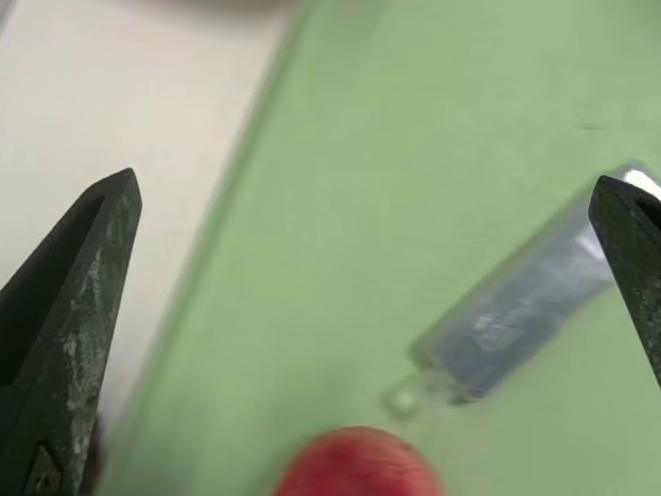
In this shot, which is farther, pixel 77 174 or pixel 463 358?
pixel 77 174

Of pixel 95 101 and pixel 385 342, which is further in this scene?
pixel 95 101

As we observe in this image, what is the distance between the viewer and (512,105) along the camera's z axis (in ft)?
0.99

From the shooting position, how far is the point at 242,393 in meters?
0.30

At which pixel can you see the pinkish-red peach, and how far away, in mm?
(359,488), 222 mm

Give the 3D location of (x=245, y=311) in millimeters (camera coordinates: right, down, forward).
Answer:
(-41, 30, 303)

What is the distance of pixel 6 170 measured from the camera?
0.34 metres

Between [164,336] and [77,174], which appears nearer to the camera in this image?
[164,336]

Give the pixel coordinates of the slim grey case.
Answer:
(521, 319)

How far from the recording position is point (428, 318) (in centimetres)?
29.1

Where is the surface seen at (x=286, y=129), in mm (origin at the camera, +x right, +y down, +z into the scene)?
(-23, -60, 314)

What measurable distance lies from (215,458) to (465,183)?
0.17 meters

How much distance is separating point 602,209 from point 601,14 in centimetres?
22.5

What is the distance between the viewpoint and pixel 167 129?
0.32m

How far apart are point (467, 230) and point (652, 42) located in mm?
128

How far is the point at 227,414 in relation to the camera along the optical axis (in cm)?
29.7

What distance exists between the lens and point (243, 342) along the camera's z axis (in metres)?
0.30

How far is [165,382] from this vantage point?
0.992ft

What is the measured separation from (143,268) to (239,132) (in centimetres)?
8.4
